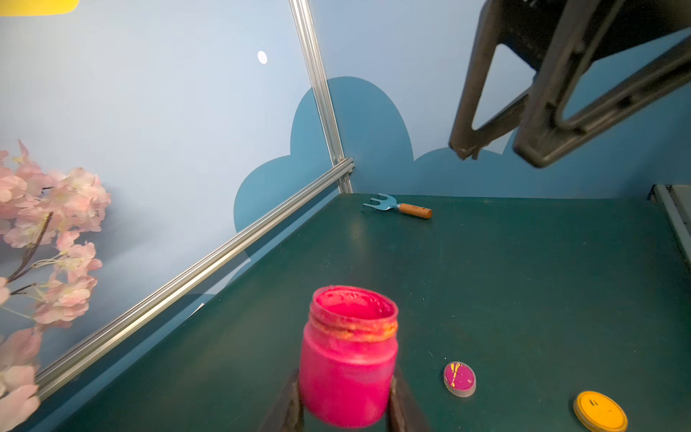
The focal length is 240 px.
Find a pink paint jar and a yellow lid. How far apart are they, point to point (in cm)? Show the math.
Pink paint jar: at (349, 338), depth ≈ 6.8 cm
Yellow lid: at (601, 414), depth ≈ 22.0 cm
Gap in the image plane ≈ 26.8 cm
Depth gap = 22.0 − 6.8 = 15.2 cm
Total distance = √(gap in the image plane² + depth gap²) = √(26.8² + 15.2²) = 30.8 cm
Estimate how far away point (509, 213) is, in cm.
49.9
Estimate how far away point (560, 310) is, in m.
0.316
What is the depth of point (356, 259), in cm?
50.0
